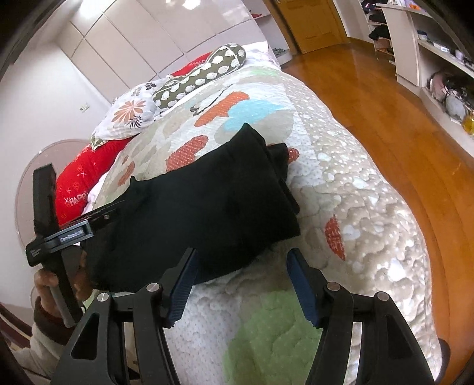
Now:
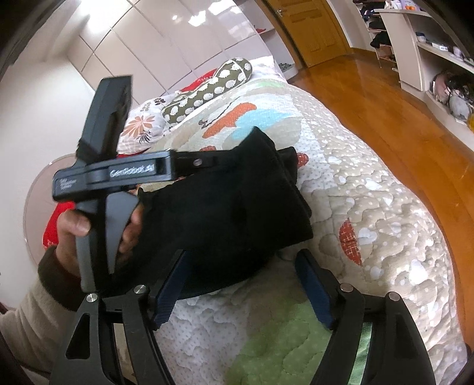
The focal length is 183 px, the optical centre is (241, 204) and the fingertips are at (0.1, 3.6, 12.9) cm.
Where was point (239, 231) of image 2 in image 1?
[231, 225]
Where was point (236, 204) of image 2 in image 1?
[229, 198]
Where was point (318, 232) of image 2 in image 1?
[305, 226]
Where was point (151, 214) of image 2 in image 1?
[146, 204]
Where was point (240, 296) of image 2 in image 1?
[234, 285]
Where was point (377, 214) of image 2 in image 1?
[361, 213]
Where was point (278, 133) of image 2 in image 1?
[271, 125]
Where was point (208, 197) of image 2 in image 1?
[202, 190]
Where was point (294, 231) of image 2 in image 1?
[283, 226]
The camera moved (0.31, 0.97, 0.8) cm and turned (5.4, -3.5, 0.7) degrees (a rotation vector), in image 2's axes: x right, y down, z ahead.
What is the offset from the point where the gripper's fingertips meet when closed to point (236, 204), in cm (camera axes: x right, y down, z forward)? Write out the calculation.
Same point in image 1: (229, 198)
Lens distortion: small
With the camera's turn undone = (229, 198) rotated by (-5.4, 3.5, -0.7) degrees = (240, 215)
Disparity in y = 215 - 204 = 11 px
Pixels from centre = 215 - 204 = 11 px
Depth = (focal length × move down - pixels from centre × move ahead) / disparity = (183 × 0.97 - 11 × 0.8) / 11 = (177.51 - 8.8) / 11 = 168.71 / 11 = 15.3 cm
Right of the camera = (x - centre x) × depth / focal length = (236 - 241) × 15.3 / 183 = -0.4 cm
Down from the camera = (y - centre y) × depth / focal length = (204 - 204) × 15.3 / 183 = 0.0 cm
Offset = (right, down, depth) - fingertips = (-0.4, 0.0, 15.3) - (0.1, 3.6, 12.9) = (-0.5, -3.6, 2.4) cm
Between the fingers? no
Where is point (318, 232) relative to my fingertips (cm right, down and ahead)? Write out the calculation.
Same point in image 1: (305, 226)
Lens distortion: too large to triangulate
Depth by eye ≈ 12.3 cm
Right of the camera ≈ 5.5 cm
Down from the camera ≈ 2.1 cm
Offset = (right, down, depth) - fingertips = (5.5, 2.1, 12.3) - (0.1, 3.6, 12.9) = (5.4, -1.5, -0.6) cm
Between the fingers? no
